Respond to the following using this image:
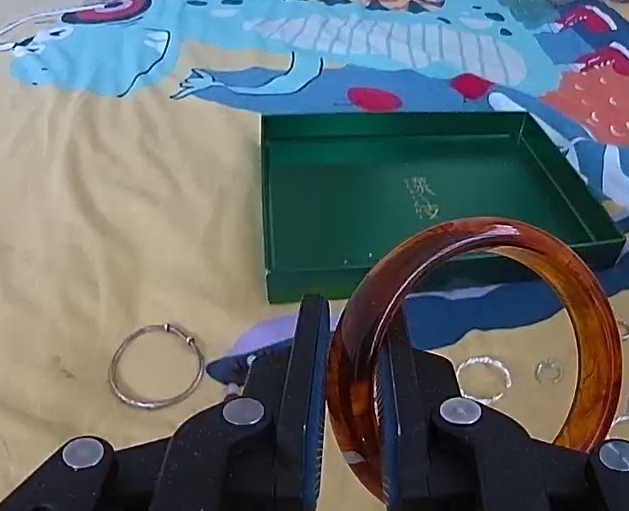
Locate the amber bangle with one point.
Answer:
(588,341)

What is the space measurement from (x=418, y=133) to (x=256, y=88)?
0.219 metres

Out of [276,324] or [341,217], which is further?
[341,217]

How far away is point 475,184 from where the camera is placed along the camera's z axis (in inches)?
19.45

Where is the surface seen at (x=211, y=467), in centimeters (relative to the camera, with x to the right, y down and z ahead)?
(-1.5, 3.0, 6.8)

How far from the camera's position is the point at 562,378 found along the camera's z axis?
33.3 cm

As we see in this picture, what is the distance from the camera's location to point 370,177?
0.499 m

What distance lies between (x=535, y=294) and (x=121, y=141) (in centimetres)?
44.3

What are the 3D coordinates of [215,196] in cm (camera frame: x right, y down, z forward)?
(-9.2, -5.3, 47.3)

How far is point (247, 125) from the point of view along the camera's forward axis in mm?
560

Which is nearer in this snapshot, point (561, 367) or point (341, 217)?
point (561, 367)

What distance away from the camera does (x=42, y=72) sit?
0.670 meters

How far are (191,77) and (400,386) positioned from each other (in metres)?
0.640

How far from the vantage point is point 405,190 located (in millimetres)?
484

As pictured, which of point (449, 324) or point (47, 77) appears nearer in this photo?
point (449, 324)

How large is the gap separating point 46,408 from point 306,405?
0.989ft

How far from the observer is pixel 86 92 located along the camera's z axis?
61.0 cm

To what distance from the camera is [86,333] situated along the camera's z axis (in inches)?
14.25
